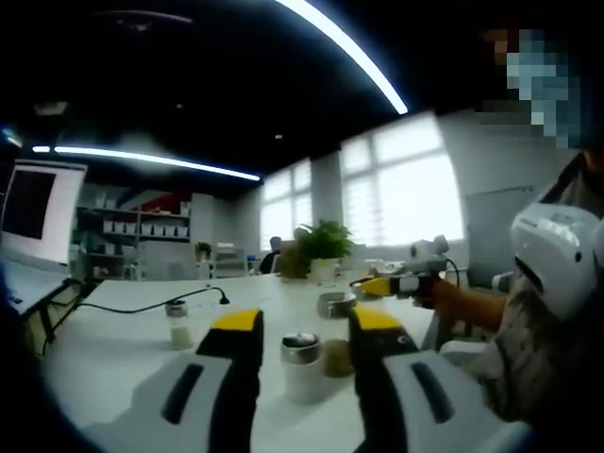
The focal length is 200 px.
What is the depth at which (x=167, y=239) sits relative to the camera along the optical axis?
4.01 metres

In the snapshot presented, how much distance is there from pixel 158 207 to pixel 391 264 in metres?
5.20

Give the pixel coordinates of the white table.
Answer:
(123, 349)

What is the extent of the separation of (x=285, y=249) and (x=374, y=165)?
2073 millimetres

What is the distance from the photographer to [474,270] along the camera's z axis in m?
1.19

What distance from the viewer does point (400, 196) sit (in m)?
2.40

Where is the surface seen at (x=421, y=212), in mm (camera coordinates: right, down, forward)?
(1432, -138, 2183)

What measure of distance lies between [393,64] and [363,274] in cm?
235.4

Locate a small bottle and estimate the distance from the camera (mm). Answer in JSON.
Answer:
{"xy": [300, 363], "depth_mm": 164}

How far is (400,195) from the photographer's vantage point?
7.867 ft

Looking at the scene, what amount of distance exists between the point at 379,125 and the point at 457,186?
1.49 meters

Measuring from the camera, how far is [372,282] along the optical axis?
29.7 cm

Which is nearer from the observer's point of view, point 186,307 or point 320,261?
point 186,307

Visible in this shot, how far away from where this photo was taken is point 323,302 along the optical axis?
0.802 ft

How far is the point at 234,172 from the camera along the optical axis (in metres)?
4.00

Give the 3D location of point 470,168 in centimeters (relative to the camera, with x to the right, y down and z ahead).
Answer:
(198.1, -67.1, 171.4)

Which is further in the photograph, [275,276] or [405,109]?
[405,109]

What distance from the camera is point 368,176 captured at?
2763 mm

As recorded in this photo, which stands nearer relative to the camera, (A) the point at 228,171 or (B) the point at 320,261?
(B) the point at 320,261

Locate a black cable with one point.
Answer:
(142,308)
